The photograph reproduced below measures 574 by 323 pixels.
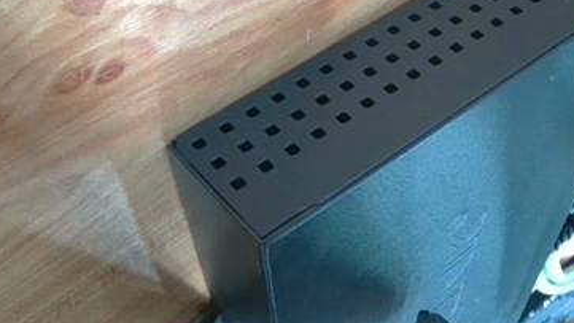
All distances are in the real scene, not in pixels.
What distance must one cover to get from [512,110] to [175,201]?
61 mm

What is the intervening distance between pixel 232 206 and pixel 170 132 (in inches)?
0.61

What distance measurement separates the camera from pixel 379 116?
0.110 meters

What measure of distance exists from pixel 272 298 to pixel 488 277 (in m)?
0.085

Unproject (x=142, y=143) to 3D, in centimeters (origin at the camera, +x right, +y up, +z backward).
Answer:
(-2.1, 0.2, -10.3)

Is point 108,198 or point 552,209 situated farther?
point 552,209

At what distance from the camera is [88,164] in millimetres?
99

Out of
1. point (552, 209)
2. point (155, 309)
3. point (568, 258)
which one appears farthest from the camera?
point (568, 258)

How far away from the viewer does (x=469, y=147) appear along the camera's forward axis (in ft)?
0.394

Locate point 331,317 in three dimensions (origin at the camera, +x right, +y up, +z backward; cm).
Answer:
(0.8, -2.9, -12.6)

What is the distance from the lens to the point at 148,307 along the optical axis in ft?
0.425

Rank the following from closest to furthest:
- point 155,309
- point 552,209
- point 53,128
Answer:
point 53,128 < point 155,309 < point 552,209

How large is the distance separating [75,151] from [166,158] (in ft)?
0.053

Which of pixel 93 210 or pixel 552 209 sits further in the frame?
pixel 552 209

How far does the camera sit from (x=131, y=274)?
0.394ft

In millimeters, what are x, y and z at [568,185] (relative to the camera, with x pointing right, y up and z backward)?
(71, -6, -171)

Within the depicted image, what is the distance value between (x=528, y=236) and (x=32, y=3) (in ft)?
0.443

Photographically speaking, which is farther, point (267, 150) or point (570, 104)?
point (570, 104)

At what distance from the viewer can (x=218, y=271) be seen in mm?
124

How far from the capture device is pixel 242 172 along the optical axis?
0.341 feet

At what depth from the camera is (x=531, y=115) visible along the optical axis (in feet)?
0.425

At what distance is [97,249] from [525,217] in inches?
4.04

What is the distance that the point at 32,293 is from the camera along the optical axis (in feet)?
0.349
